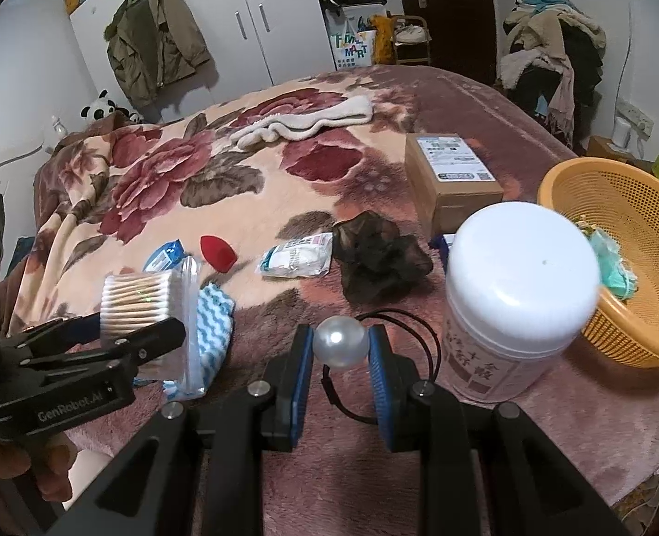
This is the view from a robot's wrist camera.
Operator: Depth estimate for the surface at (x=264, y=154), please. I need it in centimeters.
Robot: 60.2 cm
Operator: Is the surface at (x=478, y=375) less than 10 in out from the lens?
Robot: yes
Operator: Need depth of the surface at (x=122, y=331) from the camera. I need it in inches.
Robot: 6.0 in
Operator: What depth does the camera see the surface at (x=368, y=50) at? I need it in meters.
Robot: 1.312 m
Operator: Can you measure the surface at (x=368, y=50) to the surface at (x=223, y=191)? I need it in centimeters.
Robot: 143.3 cm
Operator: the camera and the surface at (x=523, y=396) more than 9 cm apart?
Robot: yes
